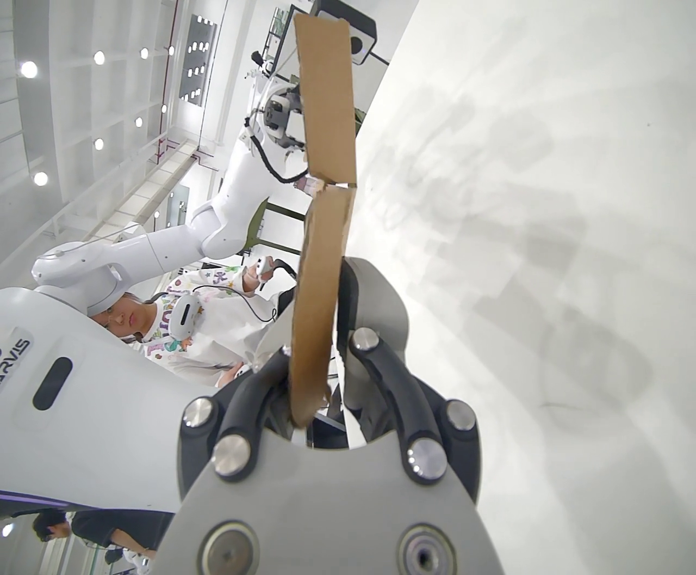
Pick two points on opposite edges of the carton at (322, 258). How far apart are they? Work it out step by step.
Actual size ~ 12.8 cm
Edges: (321, 407), (326, 19)
Apparent size = sqrt((326 - 321)**2 + (407 - 19)**2) = 388 px
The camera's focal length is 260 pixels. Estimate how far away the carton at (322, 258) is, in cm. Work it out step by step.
Distance = focal length * actual size / apparent size = 260 * 12.8 / 388 = 8.6 cm
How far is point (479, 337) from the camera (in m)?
0.228
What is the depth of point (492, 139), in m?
0.260
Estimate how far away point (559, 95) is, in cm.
20.2
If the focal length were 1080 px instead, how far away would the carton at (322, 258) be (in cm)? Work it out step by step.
Distance = focal length * actual size / apparent size = 1080 * 12.8 / 388 = 35.6 cm
